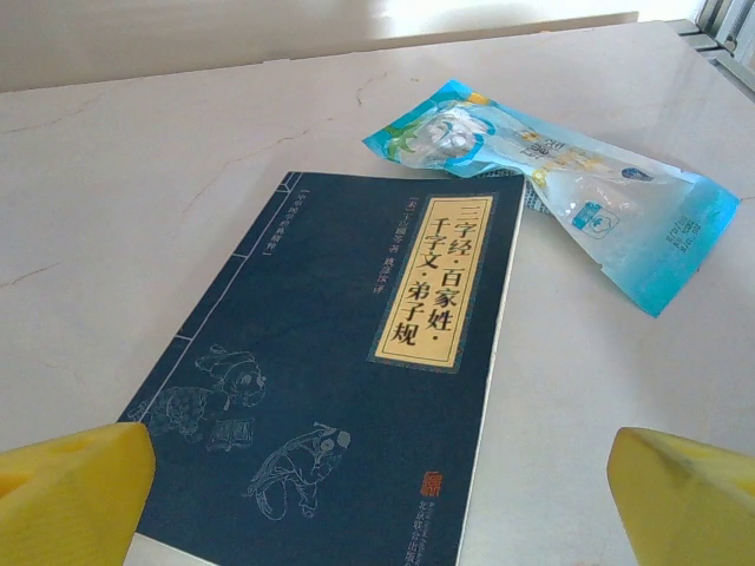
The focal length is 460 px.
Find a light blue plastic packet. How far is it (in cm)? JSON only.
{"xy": [555, 177], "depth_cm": 22.3}
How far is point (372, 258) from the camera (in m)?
0.207
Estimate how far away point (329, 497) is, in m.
0.141
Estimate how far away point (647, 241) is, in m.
0.205
